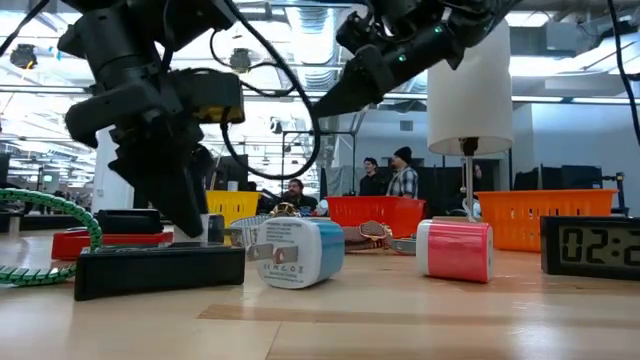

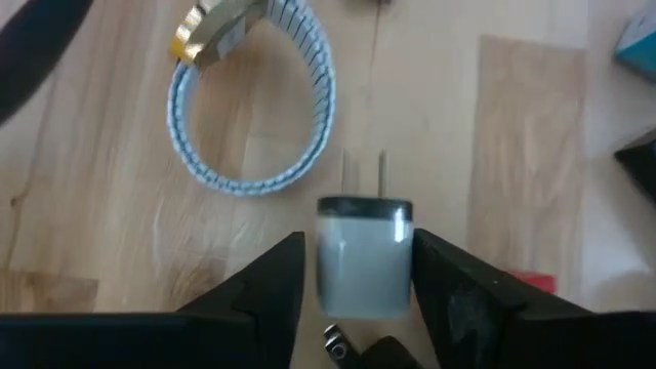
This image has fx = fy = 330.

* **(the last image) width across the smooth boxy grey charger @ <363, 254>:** 0.028 m.
